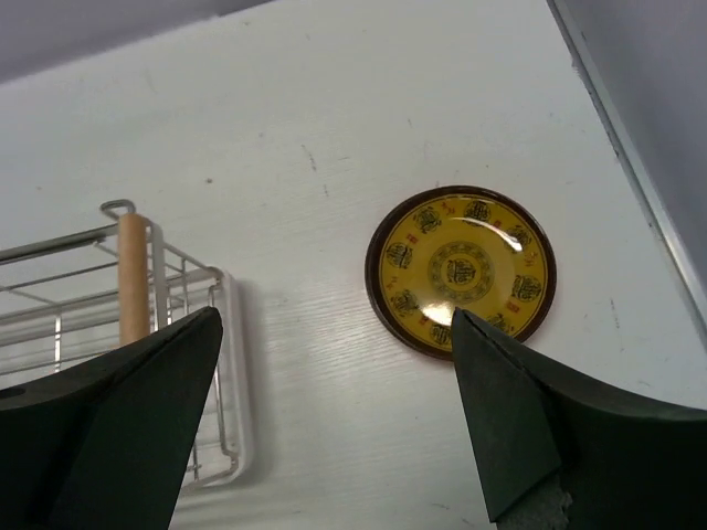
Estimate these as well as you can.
Say which of the orange plate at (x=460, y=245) and the rack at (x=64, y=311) is closer to the gripper's fingertips.
(A) the rack
(B) the orange plate
Answer: (B)
